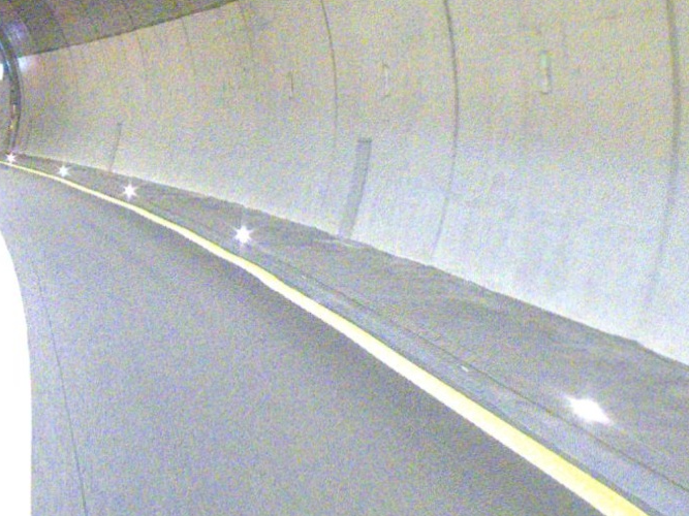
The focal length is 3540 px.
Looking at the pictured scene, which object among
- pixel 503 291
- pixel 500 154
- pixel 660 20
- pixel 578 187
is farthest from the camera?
pixel 500 154

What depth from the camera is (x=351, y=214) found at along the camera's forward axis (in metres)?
41.6

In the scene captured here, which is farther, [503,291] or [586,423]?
[503,291]

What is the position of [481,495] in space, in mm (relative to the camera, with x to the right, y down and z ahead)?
(544, 940, 14200)

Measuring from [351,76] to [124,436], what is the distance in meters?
26.9

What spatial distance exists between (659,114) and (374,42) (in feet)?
55.9

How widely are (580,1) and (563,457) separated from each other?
10743 millimetres

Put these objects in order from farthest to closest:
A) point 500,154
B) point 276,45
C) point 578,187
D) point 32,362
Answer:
point 276,45 → point 500,154 → point 578,187 → point 32,362

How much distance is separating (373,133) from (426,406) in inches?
902

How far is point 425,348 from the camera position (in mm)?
21951

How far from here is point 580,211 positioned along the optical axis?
26144mm

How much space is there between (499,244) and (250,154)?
89.4 feet

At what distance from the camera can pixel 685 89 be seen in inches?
887

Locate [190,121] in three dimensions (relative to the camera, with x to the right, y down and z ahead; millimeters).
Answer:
(-3021, -2658, 69309)

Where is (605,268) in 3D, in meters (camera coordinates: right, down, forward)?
(1.80, 0.07, 24.59)

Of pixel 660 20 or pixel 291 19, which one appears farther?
pixel 291 19

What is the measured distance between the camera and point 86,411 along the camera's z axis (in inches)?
682

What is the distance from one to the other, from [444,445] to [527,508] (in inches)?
97.4

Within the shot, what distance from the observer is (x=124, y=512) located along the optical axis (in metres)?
13.1

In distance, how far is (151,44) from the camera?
7675 cm

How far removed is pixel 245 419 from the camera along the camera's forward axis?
17325mm

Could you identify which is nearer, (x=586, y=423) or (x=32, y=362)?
(x=586, y=423)

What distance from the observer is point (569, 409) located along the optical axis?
17.6 m
